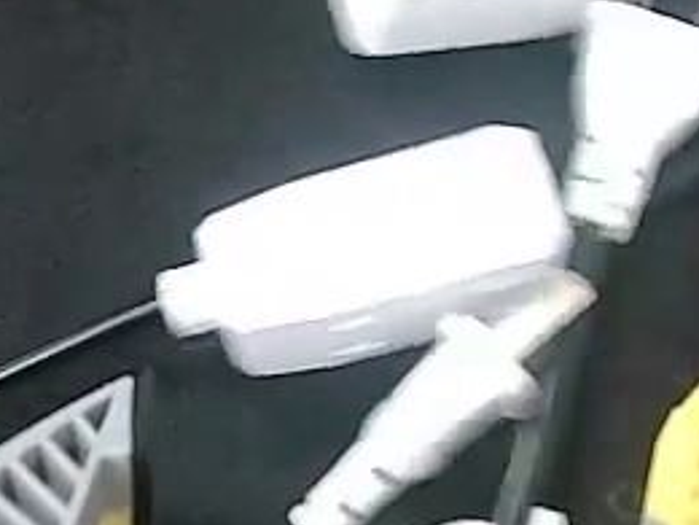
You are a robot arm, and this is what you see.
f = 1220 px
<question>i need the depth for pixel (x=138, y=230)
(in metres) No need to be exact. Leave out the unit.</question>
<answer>0.20</answer>
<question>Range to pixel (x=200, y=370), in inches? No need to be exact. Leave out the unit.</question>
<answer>8</answer>
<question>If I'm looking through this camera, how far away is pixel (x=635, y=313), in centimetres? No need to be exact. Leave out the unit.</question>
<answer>20</answer>
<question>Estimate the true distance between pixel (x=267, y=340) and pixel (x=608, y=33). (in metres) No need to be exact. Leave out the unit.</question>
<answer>0.08</answer>
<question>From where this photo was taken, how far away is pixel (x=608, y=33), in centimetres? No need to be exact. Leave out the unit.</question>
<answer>20</answer>
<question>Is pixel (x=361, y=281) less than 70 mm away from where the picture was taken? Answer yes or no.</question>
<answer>No.</answer>
